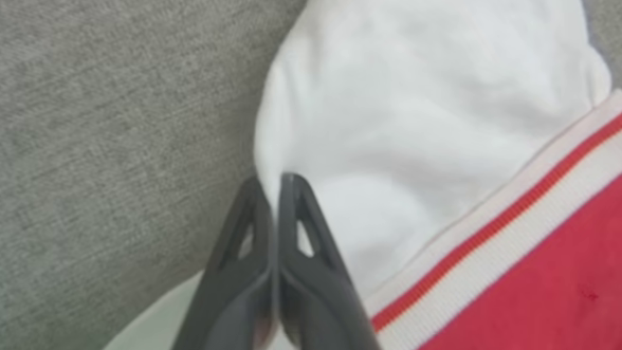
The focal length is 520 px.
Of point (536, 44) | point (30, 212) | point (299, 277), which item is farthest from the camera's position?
point (536, 44)

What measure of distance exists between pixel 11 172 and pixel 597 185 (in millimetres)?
139

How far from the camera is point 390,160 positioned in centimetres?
11.7

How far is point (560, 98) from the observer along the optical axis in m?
0.13

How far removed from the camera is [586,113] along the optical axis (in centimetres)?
13.6

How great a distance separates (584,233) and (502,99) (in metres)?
0.04

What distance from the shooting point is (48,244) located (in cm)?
10.2

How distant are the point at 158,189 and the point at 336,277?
4.8 cm

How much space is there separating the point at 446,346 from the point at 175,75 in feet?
0.29

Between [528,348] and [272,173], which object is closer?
[272,173]

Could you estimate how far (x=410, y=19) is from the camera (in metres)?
0.11

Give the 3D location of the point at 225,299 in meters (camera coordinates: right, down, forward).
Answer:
(-0.012, 0.018, 0.075)

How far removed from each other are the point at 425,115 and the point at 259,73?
0.04 m

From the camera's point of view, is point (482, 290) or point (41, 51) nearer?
point (41, 51)

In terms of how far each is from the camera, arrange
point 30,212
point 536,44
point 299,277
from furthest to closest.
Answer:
1. point 536,44
2. point 30,212
3. point 299,277

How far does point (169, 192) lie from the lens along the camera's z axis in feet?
0.36

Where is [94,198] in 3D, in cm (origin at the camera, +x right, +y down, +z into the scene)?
(-4.6, 0.5, 10.5)

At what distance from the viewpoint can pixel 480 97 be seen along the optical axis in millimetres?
122

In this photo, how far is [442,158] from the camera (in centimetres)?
12.1

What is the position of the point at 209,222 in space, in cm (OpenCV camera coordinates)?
(-2.2, 1.0, 11.2)

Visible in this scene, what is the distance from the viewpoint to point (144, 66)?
10.9cm

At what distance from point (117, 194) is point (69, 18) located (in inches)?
1.57

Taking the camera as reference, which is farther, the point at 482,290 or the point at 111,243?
the point at 482,290
